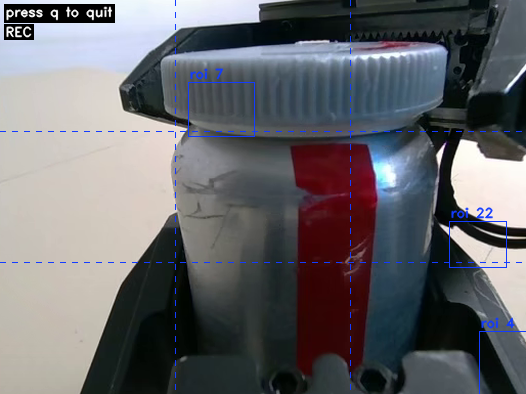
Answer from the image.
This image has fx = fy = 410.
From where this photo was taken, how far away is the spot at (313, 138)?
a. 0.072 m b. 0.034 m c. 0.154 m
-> a.
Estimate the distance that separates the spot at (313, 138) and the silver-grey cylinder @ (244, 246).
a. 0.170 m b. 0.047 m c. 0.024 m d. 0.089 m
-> c.
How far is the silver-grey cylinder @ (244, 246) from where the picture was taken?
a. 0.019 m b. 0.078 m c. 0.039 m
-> b.
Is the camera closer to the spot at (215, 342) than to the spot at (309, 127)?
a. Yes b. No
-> b.
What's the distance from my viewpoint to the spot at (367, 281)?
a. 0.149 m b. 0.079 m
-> b.
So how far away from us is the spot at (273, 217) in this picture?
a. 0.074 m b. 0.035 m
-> a.
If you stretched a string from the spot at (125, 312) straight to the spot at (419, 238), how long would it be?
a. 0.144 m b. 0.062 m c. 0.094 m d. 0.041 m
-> b.
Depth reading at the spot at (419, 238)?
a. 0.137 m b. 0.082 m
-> b.
